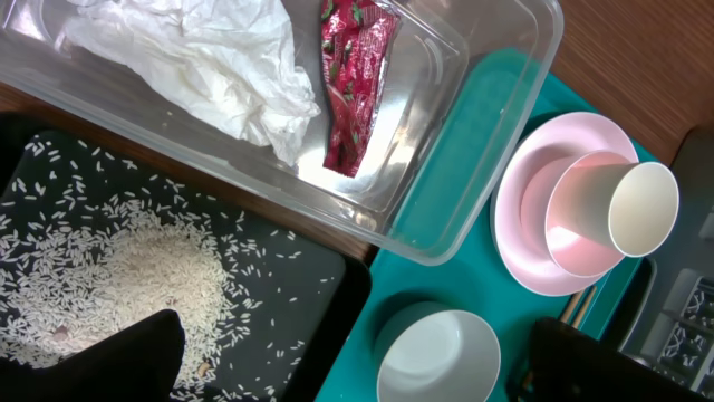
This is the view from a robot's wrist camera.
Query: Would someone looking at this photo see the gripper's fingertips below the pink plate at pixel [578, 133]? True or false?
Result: true
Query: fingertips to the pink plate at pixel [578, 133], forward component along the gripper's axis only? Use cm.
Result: 28.6 cm
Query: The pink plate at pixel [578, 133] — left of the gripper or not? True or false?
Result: false
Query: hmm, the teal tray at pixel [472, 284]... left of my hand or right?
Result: right
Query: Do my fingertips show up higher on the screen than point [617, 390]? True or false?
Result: true
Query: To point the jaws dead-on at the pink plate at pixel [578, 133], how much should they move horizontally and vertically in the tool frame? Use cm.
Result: right by 22.2 cm, down by 2.5 cm
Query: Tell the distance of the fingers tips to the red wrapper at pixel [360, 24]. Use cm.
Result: 22.7 cm
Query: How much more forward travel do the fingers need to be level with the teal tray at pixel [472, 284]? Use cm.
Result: 22.1 cm
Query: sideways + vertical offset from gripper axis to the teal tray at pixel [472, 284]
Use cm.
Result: right by 11.6 cm, down by 16.3 cm
